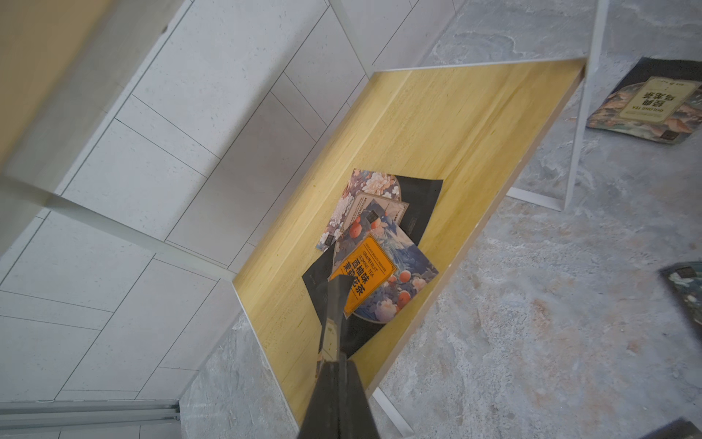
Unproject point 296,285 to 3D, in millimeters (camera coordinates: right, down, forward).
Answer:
(-39, 45, 215)

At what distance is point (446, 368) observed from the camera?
0.266 metres

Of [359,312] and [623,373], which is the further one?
[623,373]

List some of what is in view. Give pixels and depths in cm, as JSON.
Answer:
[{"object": "shelf", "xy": [455, 124], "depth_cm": 18.2}, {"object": "orange-labelled tea bag", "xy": [376, 266], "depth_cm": 16.9}]

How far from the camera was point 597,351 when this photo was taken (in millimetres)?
208

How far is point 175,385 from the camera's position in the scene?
0.541m

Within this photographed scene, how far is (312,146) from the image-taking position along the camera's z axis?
486 mm

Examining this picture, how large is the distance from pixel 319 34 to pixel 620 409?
551 mm

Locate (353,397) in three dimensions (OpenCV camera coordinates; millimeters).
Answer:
(3, 45, 71)

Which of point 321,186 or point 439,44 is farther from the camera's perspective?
point 439,44

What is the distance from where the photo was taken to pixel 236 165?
1.441 feet

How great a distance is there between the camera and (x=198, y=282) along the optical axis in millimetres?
479

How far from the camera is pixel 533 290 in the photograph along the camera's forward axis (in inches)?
9.83

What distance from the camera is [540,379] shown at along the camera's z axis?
0.221m

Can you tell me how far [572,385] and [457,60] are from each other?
468 mm

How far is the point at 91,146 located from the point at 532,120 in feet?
1.625

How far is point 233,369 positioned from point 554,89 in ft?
1.842

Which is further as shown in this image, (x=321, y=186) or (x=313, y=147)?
(x=313, y=147)
